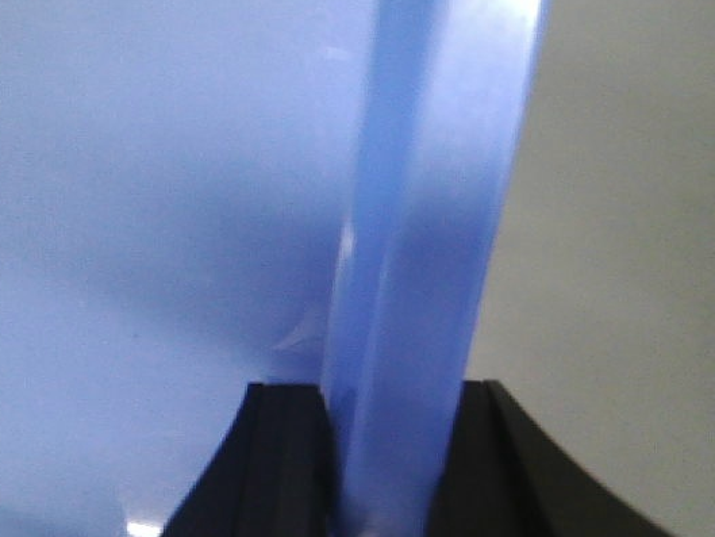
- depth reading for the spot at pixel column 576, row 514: 7 cm
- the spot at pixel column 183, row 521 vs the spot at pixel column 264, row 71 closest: the spot at pixel column 183, row 521
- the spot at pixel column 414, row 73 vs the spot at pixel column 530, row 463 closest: the spot at pixel column 530, row 463
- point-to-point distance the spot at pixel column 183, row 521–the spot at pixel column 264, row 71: 9 cm
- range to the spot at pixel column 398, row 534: 9 cm
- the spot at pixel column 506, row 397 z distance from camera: 10 cm
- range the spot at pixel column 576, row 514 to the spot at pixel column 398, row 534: 3 cm
